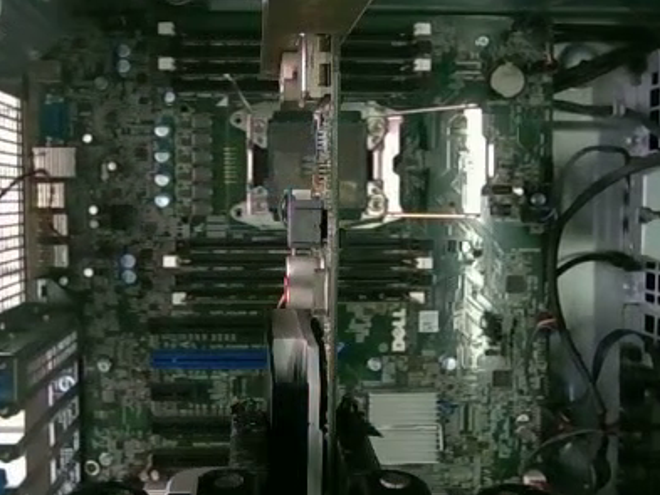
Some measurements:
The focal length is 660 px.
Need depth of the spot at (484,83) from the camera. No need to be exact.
Depth: 40 centimetres.
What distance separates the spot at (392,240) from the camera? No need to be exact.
40 centimetres or so.
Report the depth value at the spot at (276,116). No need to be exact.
The depth is 39 centimetres.
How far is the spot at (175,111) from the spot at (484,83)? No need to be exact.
I'd say 19 centimetres.
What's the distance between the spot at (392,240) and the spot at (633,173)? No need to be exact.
I'd say 13 centimetres.
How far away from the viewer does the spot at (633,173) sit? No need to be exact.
It's roughly 34 centimetres from the lens.
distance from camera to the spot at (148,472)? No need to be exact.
Around 39 centimetres.
